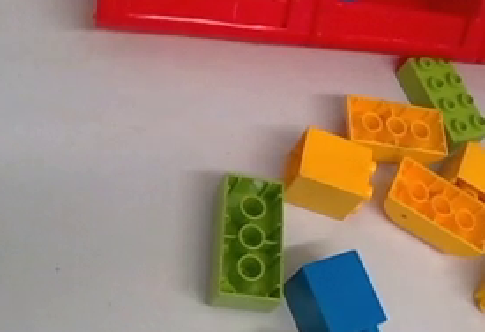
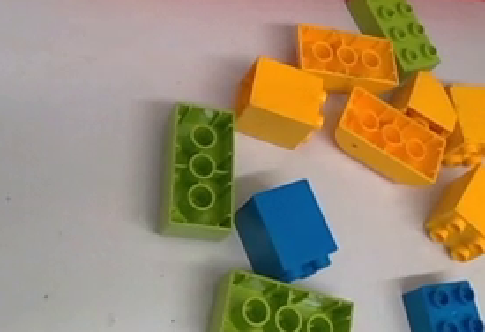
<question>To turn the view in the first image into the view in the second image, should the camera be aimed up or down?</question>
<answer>down</answer>
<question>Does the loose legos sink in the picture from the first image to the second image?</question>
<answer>no</answer>
